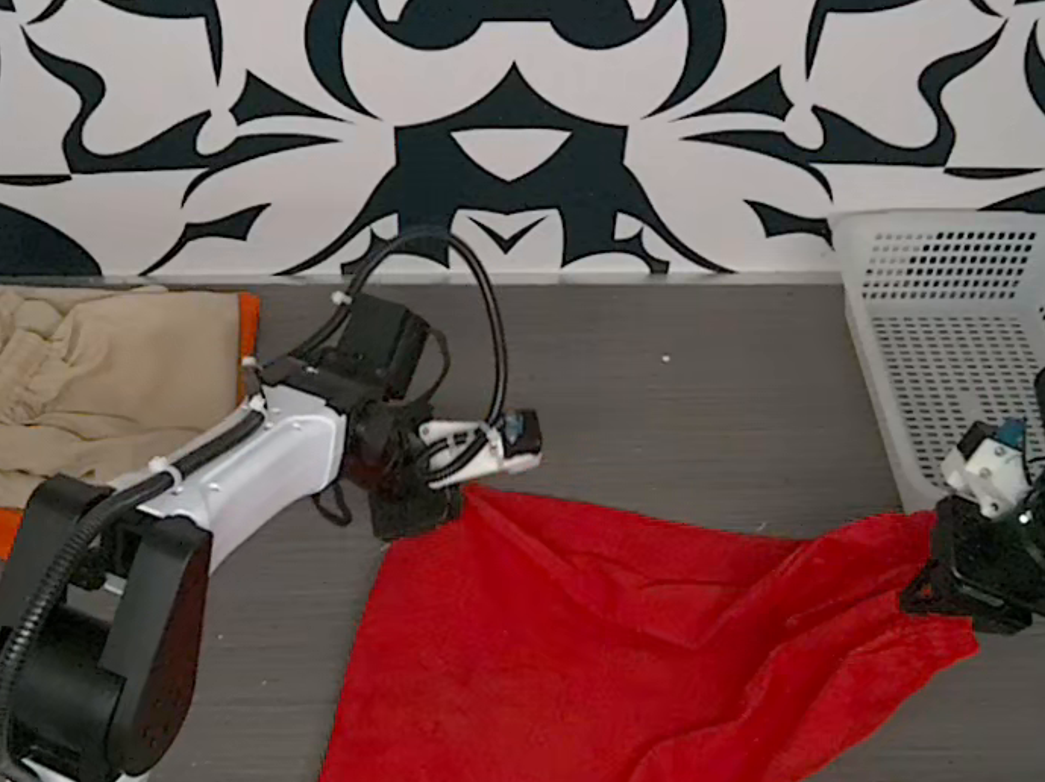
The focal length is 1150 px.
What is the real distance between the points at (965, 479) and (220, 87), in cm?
74.7
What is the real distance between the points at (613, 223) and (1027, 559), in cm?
63.5
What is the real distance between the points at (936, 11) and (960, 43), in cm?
5.0
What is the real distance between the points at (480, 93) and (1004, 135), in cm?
53.1
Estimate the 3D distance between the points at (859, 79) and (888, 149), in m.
0.097
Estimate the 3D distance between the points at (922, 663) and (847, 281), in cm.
44.9
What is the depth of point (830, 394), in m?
1.094
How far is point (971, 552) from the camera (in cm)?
73.6
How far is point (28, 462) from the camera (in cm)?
102.9
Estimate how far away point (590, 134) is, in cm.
115.5
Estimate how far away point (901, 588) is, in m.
0.828
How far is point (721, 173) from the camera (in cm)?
119.3
